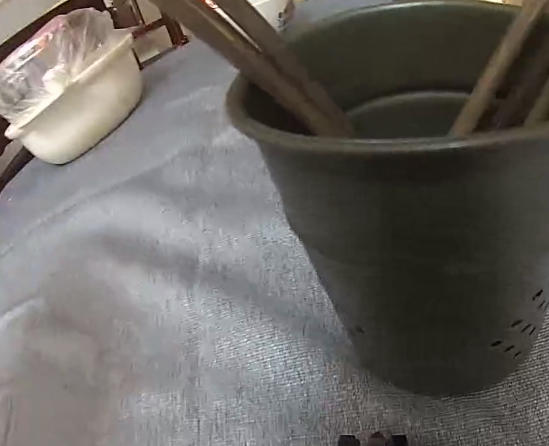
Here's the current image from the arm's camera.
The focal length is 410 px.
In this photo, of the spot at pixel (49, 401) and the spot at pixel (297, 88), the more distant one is the spot at pixel (49, 401).
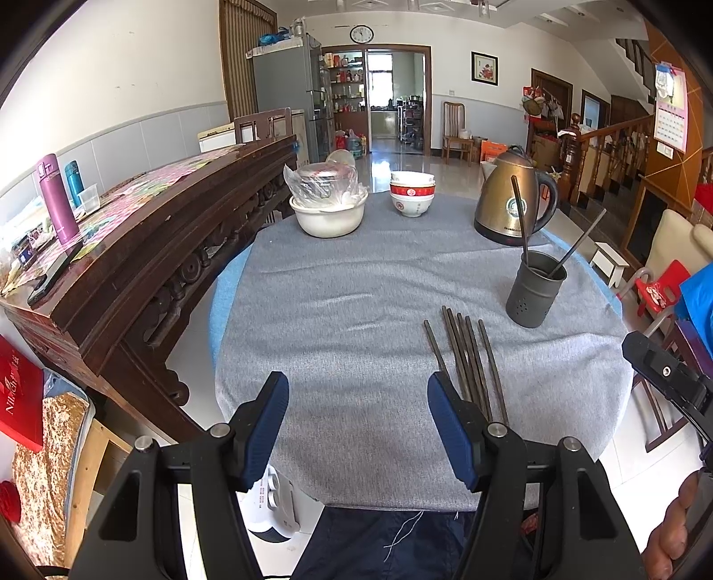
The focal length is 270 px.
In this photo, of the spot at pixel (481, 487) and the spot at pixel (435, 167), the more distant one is the spot at pixel (435, 167).
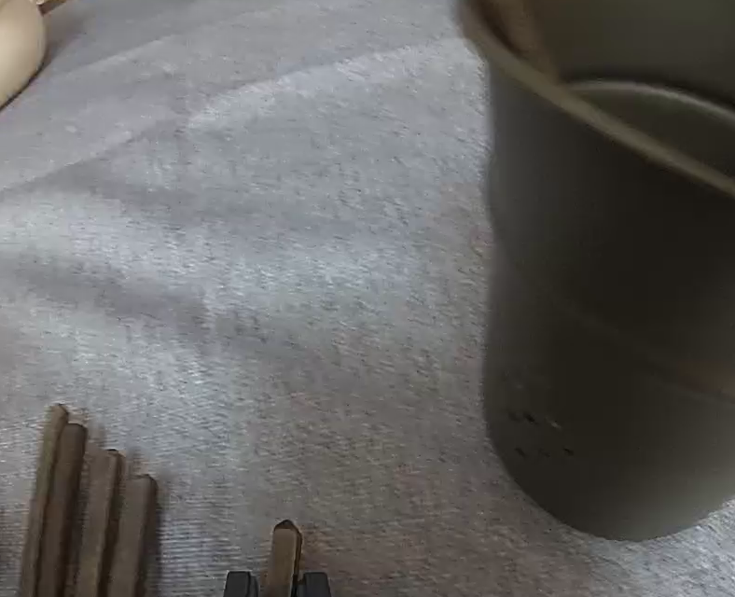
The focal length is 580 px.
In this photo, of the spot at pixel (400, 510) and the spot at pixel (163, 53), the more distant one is the spot at pixel (163, 53).
